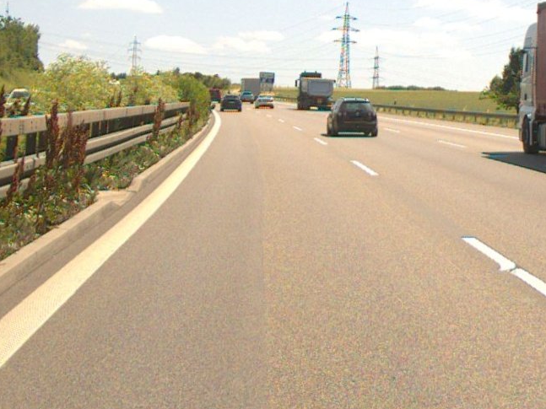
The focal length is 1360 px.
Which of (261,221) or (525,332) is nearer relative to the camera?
(525,332)

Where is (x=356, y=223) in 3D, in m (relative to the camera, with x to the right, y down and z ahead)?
(1.06, 0.23, 17.33)

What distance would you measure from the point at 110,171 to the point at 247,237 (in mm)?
7879

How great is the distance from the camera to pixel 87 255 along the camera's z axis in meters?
13.5

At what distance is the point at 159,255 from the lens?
13498 millimetres

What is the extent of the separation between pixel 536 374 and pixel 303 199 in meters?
13.2

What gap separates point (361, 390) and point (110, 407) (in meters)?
1.33

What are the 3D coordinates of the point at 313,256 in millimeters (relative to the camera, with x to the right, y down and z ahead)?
(406, 490, 13672)

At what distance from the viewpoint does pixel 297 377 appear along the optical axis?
774 cm

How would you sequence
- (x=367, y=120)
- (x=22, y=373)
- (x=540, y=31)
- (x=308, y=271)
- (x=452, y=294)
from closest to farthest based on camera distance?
1. (x=22, y=373)
2. (x=452, y=294)
3. (x=308, y=271)
4. (x=540, y=31)
5. (x=367, y=120)

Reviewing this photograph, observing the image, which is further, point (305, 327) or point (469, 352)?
point (305, 327)

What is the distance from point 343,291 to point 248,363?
310 cm

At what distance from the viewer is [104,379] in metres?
7.64

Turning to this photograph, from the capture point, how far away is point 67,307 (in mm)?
10115

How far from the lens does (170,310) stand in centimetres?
998

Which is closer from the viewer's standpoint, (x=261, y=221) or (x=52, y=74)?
(x=261, y=221)

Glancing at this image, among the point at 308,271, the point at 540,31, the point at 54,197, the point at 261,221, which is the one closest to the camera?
the point at 308,271

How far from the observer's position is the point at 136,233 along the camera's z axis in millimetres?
15889

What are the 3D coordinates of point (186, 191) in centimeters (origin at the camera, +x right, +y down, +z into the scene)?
(-142, -22, 2279)

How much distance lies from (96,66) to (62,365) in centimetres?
2425

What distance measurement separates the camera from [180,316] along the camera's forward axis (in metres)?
9.77

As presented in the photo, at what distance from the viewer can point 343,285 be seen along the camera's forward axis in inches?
451

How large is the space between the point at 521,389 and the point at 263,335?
2.11m
